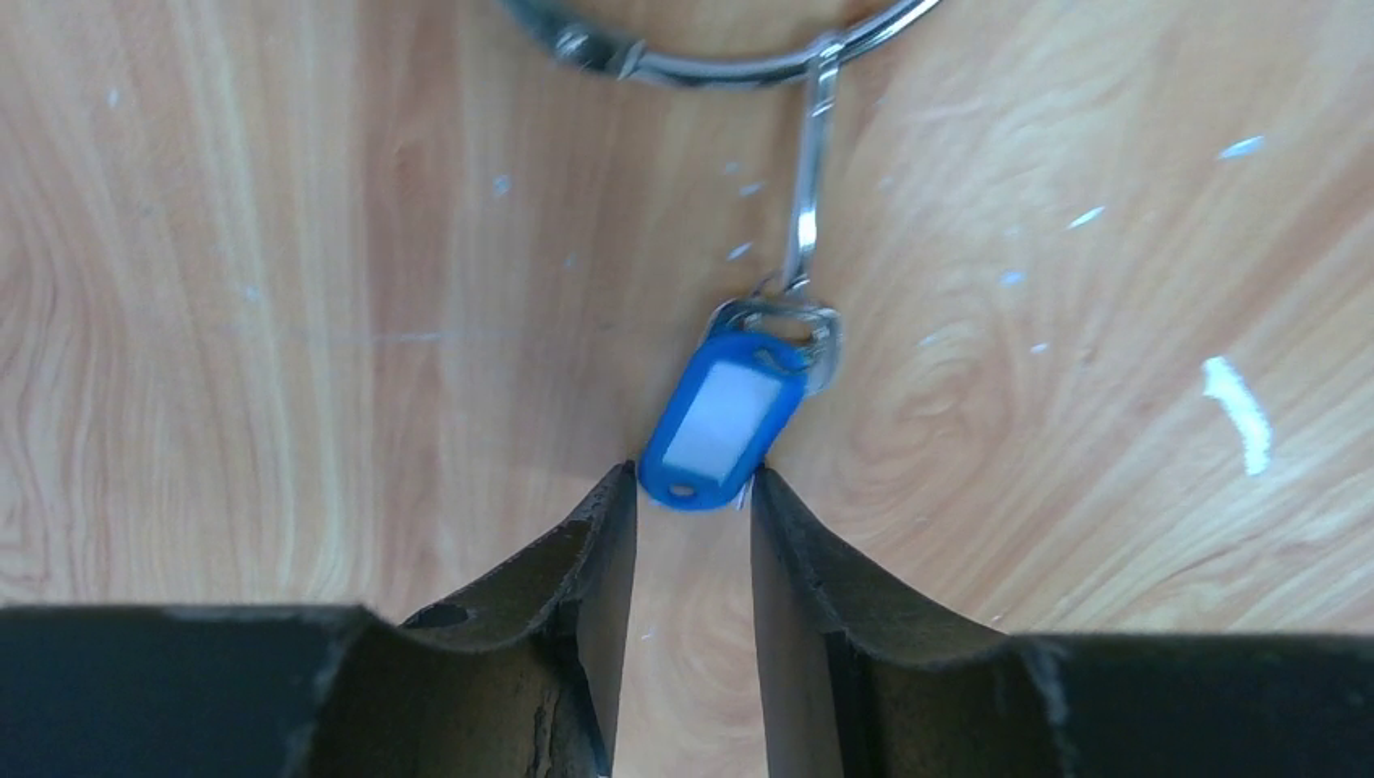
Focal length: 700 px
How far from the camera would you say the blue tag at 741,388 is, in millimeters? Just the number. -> 126
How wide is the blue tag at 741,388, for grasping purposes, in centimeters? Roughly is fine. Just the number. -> 2
